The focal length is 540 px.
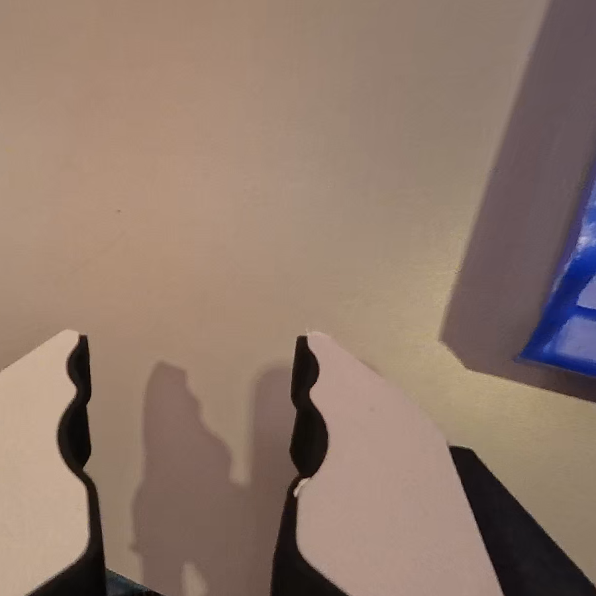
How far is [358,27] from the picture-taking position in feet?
0.753

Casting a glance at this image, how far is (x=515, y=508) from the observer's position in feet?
0.275

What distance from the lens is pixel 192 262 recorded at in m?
0.230

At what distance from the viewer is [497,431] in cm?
20.1

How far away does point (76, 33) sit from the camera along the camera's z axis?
0.835 ft

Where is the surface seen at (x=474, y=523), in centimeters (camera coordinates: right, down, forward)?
(2.4, 3.3, 8.0)

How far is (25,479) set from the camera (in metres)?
0.073

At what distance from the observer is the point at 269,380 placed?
21.7 centimetres

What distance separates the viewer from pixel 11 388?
0.093 metres

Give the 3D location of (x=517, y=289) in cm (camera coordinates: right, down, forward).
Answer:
(7.2, 0.0, 20.7)

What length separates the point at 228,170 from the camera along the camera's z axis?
9.14 inches

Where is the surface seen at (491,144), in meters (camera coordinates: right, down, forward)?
(0.063, -0.050, 0.215)
